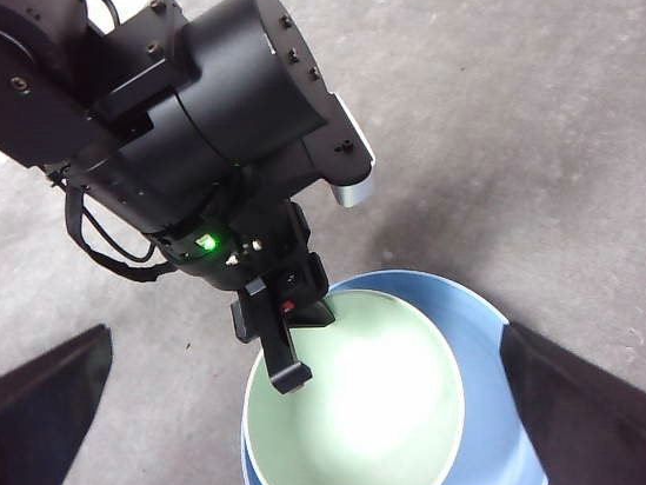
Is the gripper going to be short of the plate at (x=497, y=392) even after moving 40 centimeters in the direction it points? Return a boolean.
False

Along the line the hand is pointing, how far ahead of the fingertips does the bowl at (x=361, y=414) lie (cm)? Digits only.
16.9

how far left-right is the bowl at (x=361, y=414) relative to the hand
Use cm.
right: 3.6

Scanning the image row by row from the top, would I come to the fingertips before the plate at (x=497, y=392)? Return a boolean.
True

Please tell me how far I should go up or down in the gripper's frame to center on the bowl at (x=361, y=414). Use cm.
down: 17.4

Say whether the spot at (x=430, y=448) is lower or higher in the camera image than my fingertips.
Lower

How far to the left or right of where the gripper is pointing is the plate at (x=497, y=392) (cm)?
right: 12.0

